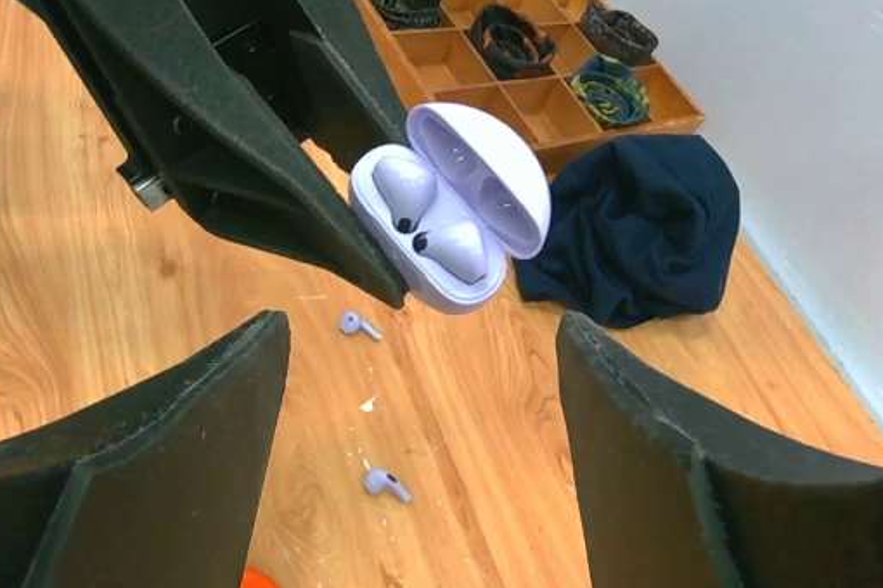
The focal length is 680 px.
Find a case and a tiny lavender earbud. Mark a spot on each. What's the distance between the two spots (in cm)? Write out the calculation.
Case: pixel (492, 180), depth ≈ 16.4 cm
Tiny lavender earbud: pixel (380, 479), depth ≈ 43.2 cm
Difference in the image plane ≈ 17.7 cm
Depth difference = 43.2 - 16.4 = 26.8 cm
Distance = √(difference in the image plane² + depth difference²) = √(17.7² + 26.8²) = 32.1 cm
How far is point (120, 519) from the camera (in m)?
0.071
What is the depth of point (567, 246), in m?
0.588
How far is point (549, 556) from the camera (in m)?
0.452
